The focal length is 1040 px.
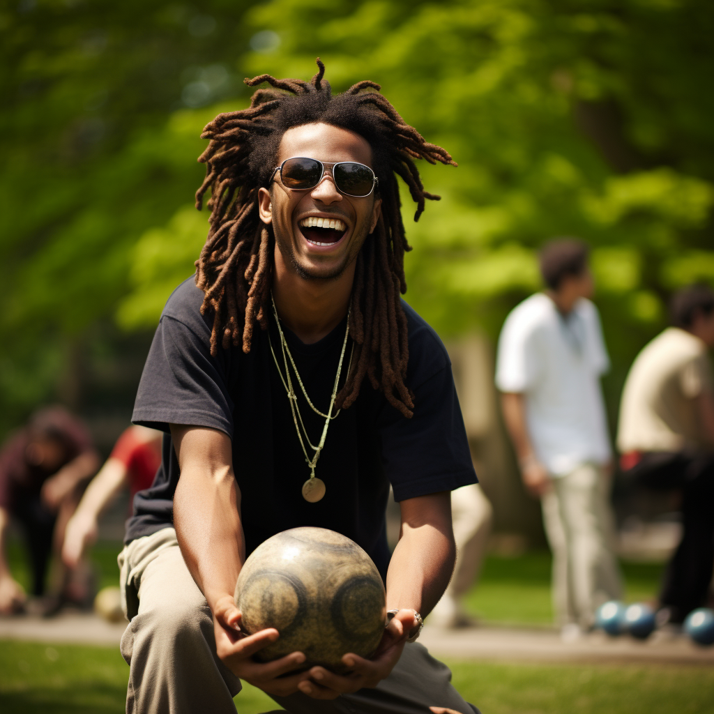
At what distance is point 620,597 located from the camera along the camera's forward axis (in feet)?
24.5

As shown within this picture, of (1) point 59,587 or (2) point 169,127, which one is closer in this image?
(1) point 59,587

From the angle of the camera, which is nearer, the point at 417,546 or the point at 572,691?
the point at 417,546

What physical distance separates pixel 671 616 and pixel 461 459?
4451 millimetres

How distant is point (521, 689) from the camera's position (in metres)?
5.88

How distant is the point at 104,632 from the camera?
7852 millimetres

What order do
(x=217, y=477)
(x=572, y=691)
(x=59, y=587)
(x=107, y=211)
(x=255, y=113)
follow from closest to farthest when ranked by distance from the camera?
(x=217, y=477) < (x=255, y=113) < (x=572, y=691) < (x=59, y=587) < (x=107, y=211)

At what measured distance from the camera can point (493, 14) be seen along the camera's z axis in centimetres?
1269

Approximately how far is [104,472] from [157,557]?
5403mm

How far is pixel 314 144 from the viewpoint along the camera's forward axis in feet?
12.0

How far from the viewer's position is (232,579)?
323 centimetres

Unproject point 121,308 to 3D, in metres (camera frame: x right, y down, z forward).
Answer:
(-3.15, -0.65, 13.92)

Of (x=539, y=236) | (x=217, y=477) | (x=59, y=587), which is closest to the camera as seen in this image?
(x=217, y=477)

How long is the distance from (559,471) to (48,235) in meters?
13.6

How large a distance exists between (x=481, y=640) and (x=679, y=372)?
7.96ft

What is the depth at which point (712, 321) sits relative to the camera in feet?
25.8

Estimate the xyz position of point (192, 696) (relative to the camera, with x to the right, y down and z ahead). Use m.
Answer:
(-0.52, 1.07, 3.27)

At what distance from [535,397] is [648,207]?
6195 mm

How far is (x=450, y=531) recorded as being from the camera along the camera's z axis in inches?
144

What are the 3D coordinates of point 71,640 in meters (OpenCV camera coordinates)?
(-2.04, 2.02, 7.43)

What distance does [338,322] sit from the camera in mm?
3879

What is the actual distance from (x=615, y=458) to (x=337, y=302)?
29057 millimetres

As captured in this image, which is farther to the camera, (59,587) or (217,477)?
(59,587)
